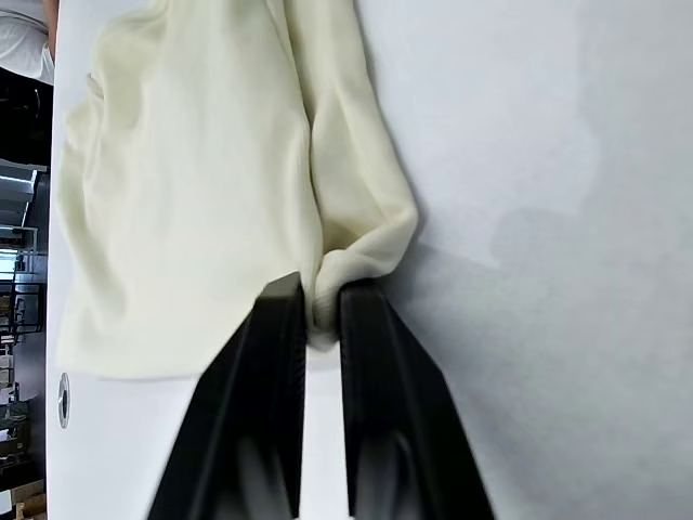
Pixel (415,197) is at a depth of nine centimetres.
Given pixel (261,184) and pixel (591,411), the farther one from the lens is pixel (261,184).
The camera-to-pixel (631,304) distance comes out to six centimetres.
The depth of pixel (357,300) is seven centimetres.
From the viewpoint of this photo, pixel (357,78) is ten centimetres away.
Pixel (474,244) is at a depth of eight centimetres.
